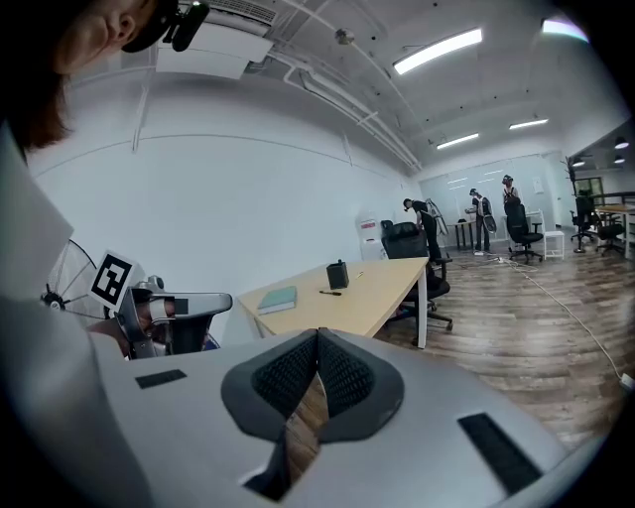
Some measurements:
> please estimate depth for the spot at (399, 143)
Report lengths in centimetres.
Around 253.1 centimetres.
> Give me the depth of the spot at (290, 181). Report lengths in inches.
The camera is 55.7 inches from the spot at (290, 181).
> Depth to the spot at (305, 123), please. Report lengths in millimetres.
It's about 1619 millimetres away.
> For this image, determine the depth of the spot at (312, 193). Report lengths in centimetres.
158.2 centimetres or so.
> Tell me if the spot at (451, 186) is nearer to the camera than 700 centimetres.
yes
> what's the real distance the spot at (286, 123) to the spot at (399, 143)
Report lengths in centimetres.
Close to 250.3 centimetres.
